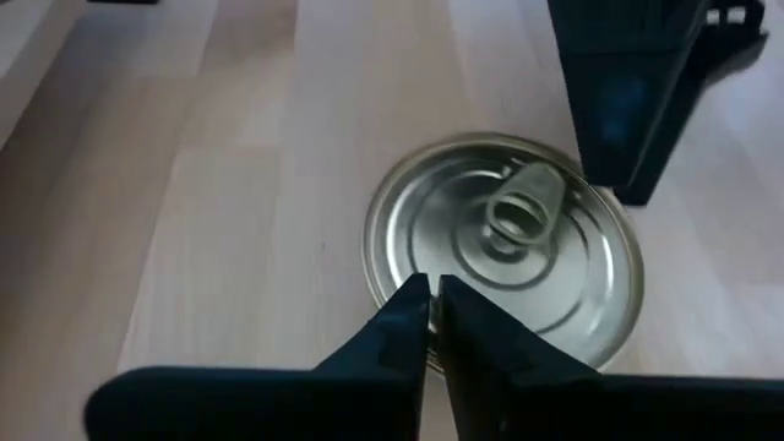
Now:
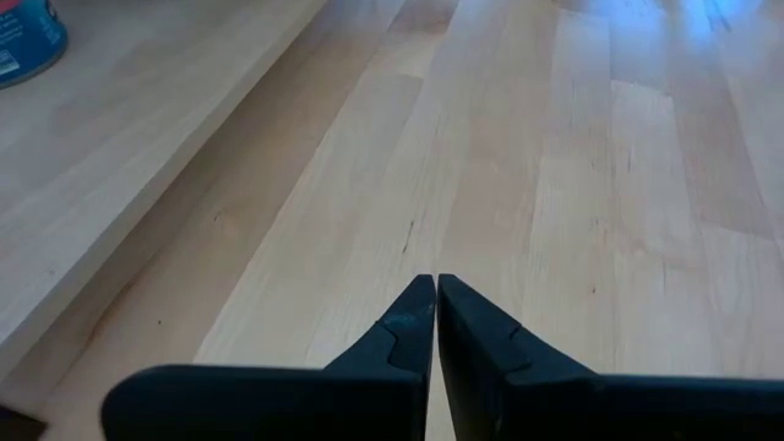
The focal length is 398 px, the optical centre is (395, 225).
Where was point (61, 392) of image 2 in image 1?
out of view
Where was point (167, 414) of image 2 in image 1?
on the gripper
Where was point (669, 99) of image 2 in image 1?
hidden
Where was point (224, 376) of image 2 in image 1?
on the gripper
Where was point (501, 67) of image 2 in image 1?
[394, 31]
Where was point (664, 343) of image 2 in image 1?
out of view
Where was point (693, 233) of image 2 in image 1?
[764, 263]
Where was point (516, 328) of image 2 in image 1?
on the gripper
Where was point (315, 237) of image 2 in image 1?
out of view
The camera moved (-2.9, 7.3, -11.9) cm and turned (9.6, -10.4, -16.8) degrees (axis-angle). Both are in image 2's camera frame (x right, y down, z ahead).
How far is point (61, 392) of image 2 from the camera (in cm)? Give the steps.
Match in image 1: out of view, so can't triangulate
Estimated depth ~ 16.4 cm
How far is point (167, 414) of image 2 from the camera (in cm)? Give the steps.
Match in image 1: it moves with the camera, so can't triangulate
Estimated depth ~ 3.6 cm
